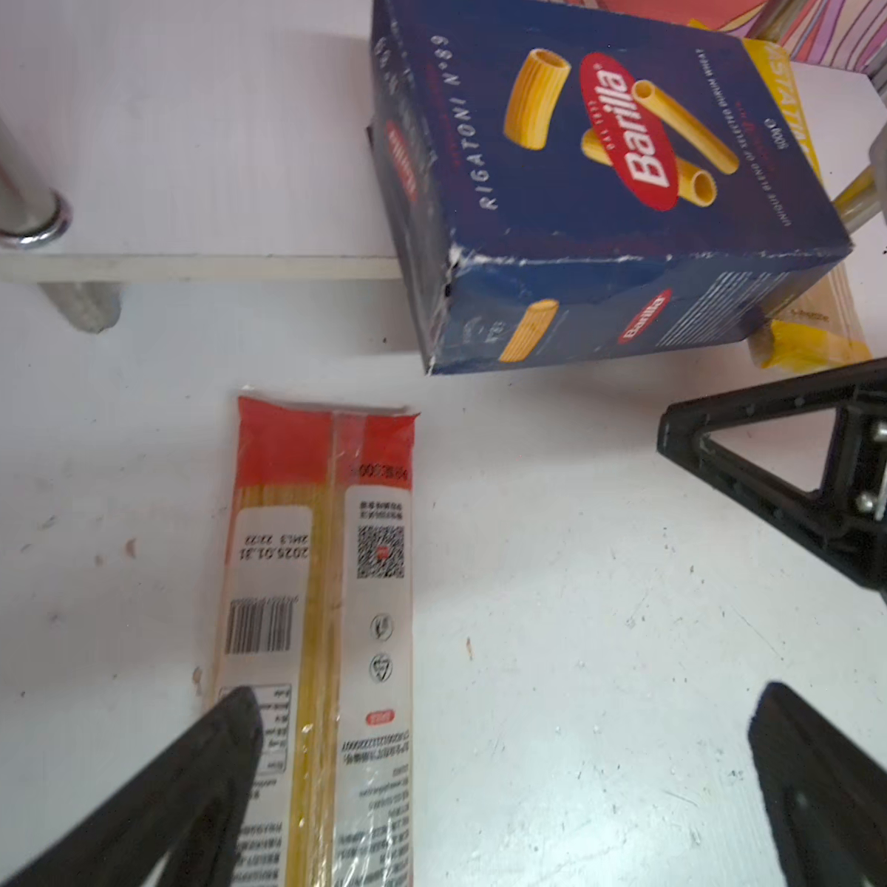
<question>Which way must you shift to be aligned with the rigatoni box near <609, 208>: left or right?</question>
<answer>right</answer>
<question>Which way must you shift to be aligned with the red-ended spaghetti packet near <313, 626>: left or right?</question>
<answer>left</answer>
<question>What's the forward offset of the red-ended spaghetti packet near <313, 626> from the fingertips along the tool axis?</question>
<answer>9.5cm</answer>
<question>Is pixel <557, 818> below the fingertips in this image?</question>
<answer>yes</answer>
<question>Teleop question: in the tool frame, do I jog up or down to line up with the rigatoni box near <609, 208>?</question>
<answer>up</answer>
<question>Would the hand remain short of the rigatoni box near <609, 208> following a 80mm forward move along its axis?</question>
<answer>yes</answer>
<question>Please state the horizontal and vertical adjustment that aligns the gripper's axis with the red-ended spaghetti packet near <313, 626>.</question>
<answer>left: 7.9cm, down: 7.5cm</answer>
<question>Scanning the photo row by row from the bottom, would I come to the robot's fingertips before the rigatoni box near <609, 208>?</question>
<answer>yes</answer>
